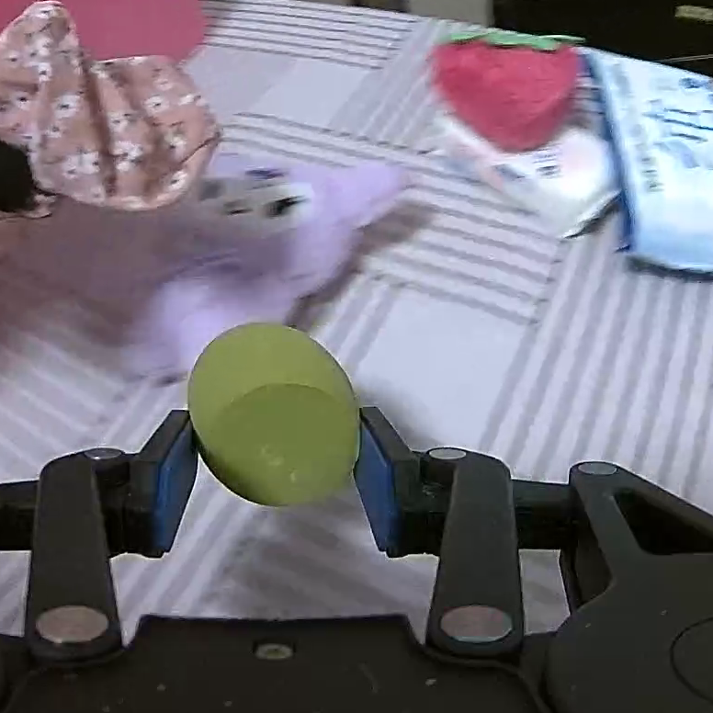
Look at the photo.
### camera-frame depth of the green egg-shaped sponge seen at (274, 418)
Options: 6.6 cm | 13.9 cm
13.9 cm

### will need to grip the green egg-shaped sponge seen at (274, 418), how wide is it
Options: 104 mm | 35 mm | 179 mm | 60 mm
35 mm

